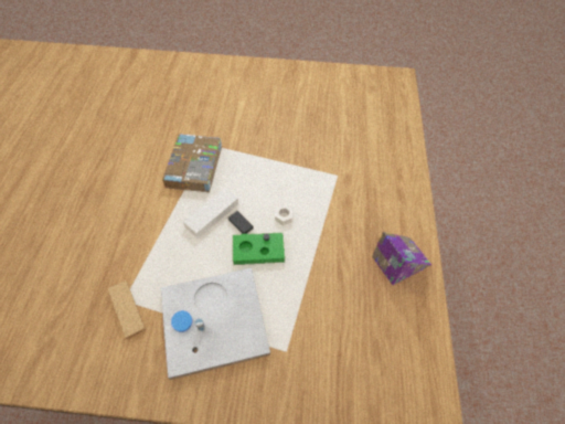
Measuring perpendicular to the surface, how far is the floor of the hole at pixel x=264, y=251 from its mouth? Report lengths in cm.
1.1 cm
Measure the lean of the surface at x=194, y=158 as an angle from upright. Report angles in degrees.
90°
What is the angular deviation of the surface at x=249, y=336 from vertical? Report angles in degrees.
90°
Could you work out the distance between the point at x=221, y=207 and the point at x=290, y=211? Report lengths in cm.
13.0 cm
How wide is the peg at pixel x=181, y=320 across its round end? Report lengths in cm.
3.2 cm
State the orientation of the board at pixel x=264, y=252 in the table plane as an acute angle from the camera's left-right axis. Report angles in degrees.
4°
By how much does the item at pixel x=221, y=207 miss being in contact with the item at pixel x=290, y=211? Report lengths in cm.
7.5 cm
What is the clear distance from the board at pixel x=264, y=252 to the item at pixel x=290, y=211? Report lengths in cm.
2.3 cm
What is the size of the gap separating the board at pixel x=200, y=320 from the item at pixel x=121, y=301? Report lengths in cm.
3.1 cm
